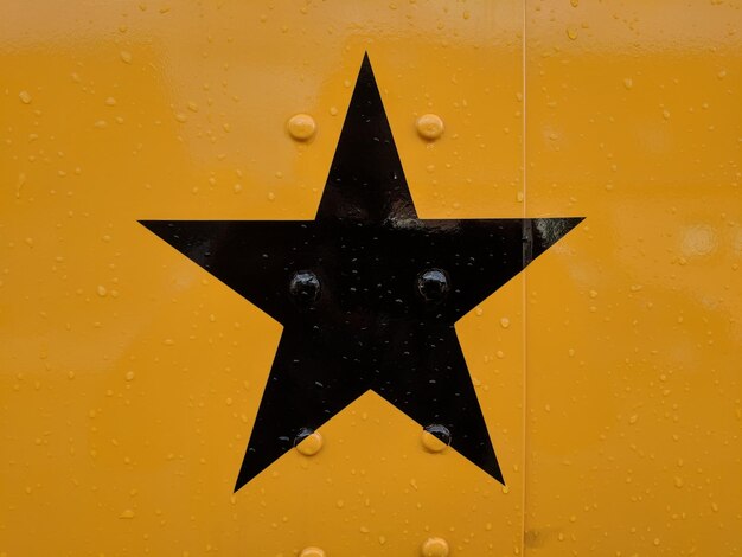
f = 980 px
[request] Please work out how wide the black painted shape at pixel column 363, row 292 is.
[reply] approx. 15 cm
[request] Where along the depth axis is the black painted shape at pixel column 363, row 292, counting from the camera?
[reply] approx. 34 cm
